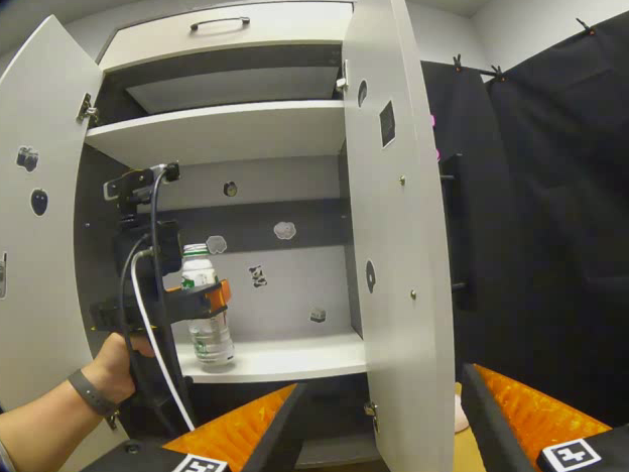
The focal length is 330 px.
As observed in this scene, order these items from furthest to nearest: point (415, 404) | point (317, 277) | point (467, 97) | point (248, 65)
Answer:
point (467, 97), point (317, 277), point (248, 65), point (415, 404)

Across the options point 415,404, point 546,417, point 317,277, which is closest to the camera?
point 546,417

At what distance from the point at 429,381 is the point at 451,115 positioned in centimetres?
117.2

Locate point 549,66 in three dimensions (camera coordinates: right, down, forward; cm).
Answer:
(82.4, -74.1, 79.8)

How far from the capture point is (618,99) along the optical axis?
56.6 centimetres

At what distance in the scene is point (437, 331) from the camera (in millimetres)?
205

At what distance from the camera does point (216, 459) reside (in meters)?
0.078

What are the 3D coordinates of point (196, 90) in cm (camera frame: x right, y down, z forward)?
(-30.3, -39.4, 67.6)

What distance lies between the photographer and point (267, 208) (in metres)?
0.827

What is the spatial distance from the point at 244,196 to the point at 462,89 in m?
0.999

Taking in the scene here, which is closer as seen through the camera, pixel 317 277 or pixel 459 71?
pixel 317 277

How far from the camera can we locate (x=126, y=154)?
61.8 cm

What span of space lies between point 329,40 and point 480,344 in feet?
3.830

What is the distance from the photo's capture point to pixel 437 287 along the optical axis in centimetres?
20.7

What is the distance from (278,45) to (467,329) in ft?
3.688

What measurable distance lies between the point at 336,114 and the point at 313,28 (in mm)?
222

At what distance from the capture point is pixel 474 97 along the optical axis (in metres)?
1.101

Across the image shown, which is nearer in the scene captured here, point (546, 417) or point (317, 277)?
point (546, 417)

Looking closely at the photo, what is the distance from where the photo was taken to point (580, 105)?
72.3 centimetres

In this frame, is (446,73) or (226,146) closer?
(226,146)

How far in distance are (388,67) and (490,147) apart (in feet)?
3.364

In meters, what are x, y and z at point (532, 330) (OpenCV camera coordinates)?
(0.821, 0.416, 0.981)

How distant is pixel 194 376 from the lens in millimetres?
507
